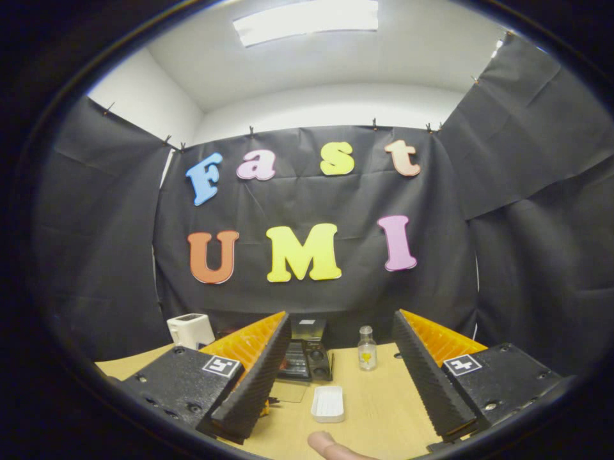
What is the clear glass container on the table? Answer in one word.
Bottle
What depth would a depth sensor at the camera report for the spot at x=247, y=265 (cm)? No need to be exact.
About 102 centimetres.
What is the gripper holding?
Nothing
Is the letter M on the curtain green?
No, the letter M is yellow.
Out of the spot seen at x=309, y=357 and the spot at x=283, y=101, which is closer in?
The spot seen at x=309, y=357.
